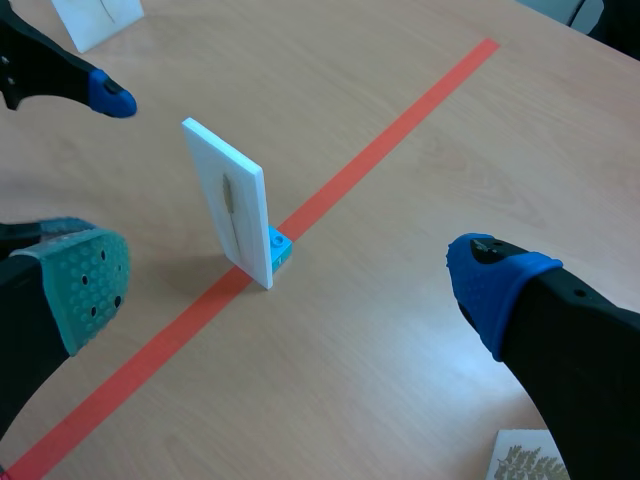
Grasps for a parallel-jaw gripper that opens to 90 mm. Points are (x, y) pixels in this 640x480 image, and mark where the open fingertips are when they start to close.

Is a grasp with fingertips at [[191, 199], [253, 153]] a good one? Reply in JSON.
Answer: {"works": true}

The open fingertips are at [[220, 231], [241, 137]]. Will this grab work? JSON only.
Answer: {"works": true}

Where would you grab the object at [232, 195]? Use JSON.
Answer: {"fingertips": [[172, 150], [278, 224]]}

